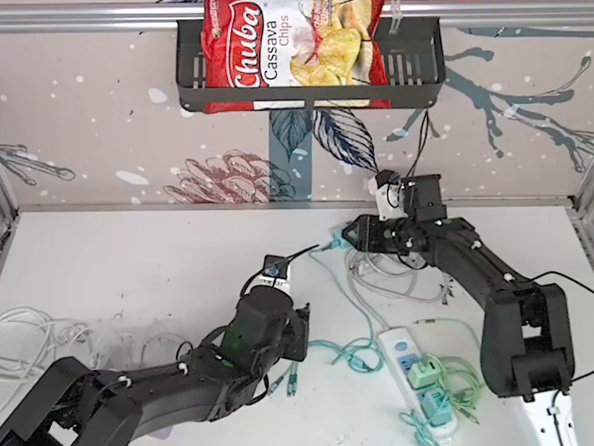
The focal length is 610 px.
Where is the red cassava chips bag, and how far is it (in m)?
(251, 37), 0.907 m
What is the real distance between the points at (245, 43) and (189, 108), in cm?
13.1
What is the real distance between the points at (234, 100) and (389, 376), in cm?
50.5
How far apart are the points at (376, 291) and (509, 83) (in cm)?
44.6
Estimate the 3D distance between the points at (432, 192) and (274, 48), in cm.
33.6
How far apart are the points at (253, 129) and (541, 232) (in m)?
0.62
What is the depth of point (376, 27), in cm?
93.1
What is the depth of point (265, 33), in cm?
90.3
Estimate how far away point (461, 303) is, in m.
1.09
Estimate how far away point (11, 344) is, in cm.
103.7
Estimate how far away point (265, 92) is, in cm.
91.5
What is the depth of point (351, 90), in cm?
91.2
